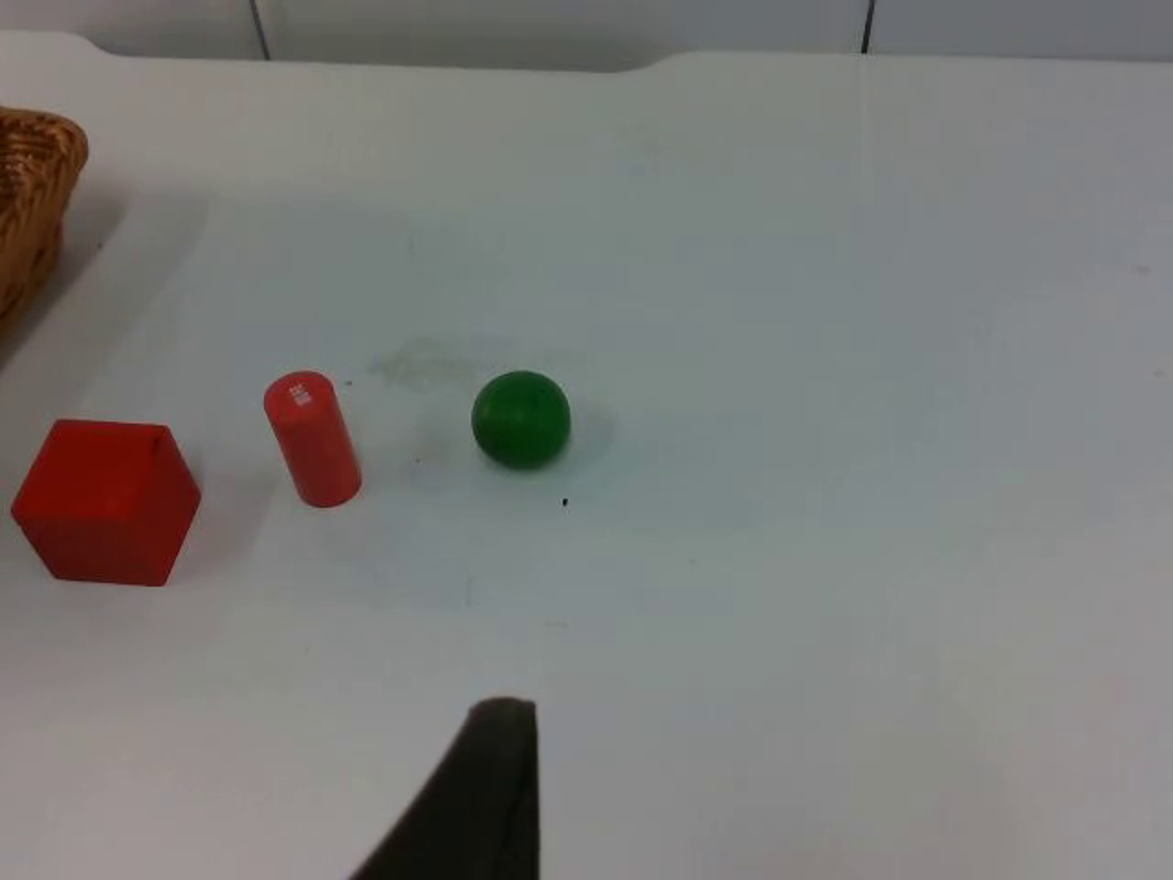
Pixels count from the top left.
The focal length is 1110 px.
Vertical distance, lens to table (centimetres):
39.0
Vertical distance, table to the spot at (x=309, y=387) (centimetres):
6.1
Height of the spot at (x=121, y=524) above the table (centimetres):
4.2
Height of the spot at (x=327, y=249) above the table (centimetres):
0.0
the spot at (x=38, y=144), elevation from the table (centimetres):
6.2
